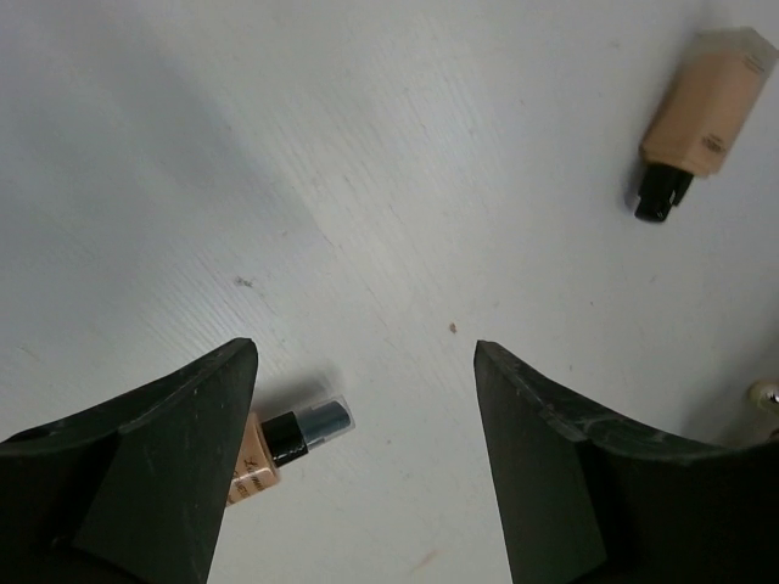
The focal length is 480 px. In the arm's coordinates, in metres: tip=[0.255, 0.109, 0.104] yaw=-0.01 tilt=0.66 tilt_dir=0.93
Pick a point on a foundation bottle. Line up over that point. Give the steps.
Foundation bottle: at (726, 67)
Going straight down, the gripper lands at: (293, 271)
Gap right in the image: about 0.218 m
Gap up in the image: about 0.090 m
Image right, in the arm's axes = (cos(yaw), sin(yaw)) = (cos(-0.01), sin(-0.01)) = (1.000, -0.010)
Image up, in the arm's axes = (-sin(yaw), cos(yaw)) = (0.010, 1.000)
Move = gap right * image right + gap up * image up = 0.218 * (1.000, -0.010) + 0.090 * (0.010, 1.000) = (0.219, 0.088) m
Target = tip + move = (0.255, 0.109) + (0.219, 0.088) = (0.474, 0.197) m
Distance to move = sqrt(0.219^2 + 0.088^2) = 0.236 m
Lined up to begin with (within 0.02 m)? 0.236 >= 0.02, so no
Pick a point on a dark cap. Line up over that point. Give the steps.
Dark cap: at (666, 183)
Going straight down, the gripper lands at: (293, 271)
Gap right in the image: about 0.205 m
Gap up in the image: about 0.033 m
Image right, in the arm's axes = (cos(yaw), sin(yaw)) = (cos(-0.01), sin(-0.01)) = (1.000, -0.010)
Image up, in the arm's axes = (-sin(yaw), cos(yaw)) = (0.010, 1.000)
Move = gap right * image right + gap up * image up = 0.205 * (1.000, -0.010) + 0.033 * (0.010, 1.000) = (0.205, 0.031) m
Target = tip + move = (0.255, 0.109) + (0.205, 0.031) = (0.460, 0.140) m
Distance to move = sqrt(0.205^2 + 0.031^2) = 0.207 m
Lined up to begin with (within 0.02 m)? 0.207 >= 0.02, so no
